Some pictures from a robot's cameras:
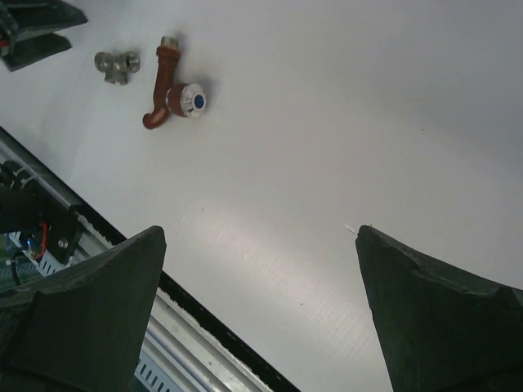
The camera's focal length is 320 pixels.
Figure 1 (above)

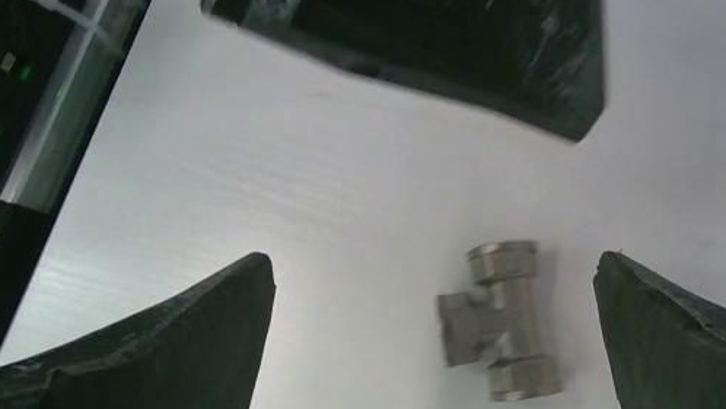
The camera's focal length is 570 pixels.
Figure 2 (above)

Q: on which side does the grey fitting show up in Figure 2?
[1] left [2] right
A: [2] right
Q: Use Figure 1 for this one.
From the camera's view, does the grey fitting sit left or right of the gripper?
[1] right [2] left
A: [2] left
